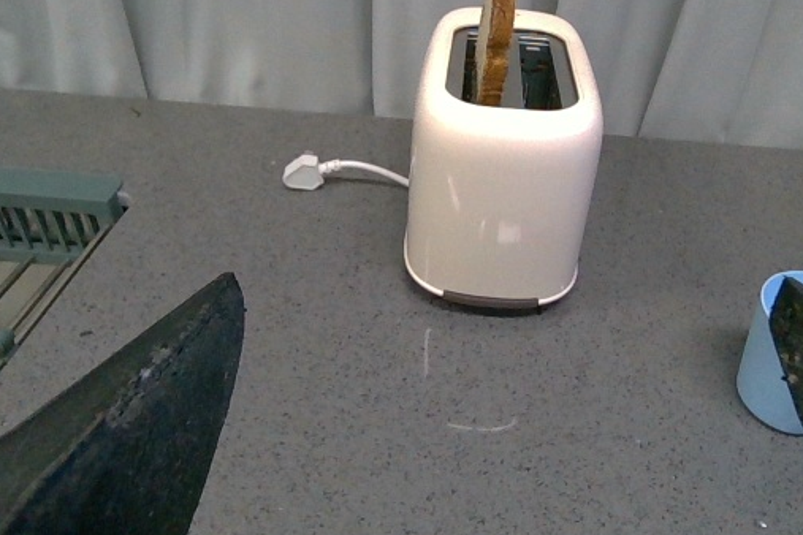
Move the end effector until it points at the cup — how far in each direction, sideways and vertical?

It needs 195 mm to the right and 250 mm down.

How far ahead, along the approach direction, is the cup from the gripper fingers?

About 202 mm along the axis.

